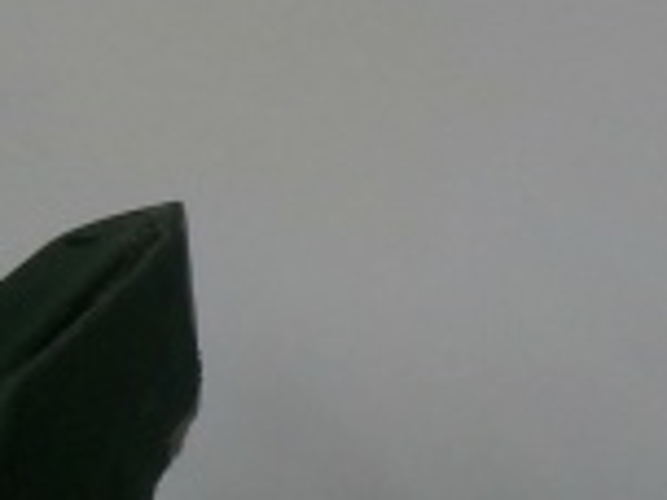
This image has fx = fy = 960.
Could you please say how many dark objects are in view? There is one dark object in view.
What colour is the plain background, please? Light grey
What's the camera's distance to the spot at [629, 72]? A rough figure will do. 23 cm
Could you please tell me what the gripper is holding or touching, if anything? I can't clearly see the gripper holding or touching anything.
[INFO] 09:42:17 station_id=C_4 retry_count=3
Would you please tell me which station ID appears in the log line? The station ID in the log line is C_4.
